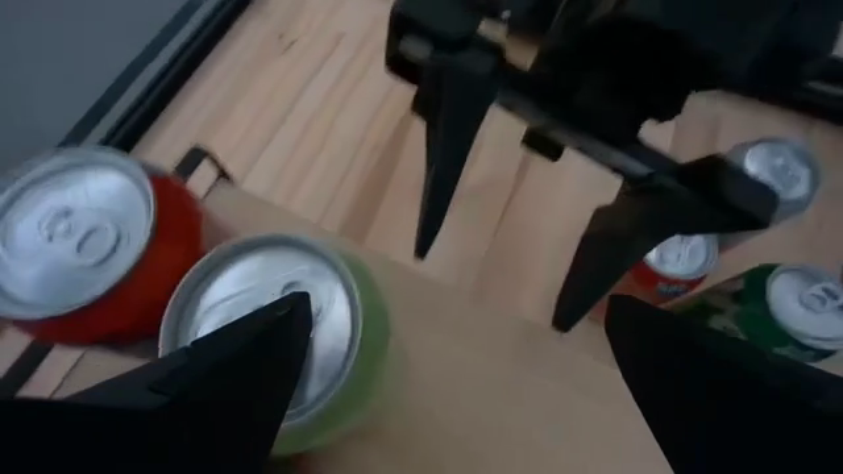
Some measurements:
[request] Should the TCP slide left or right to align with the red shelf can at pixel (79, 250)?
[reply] Left
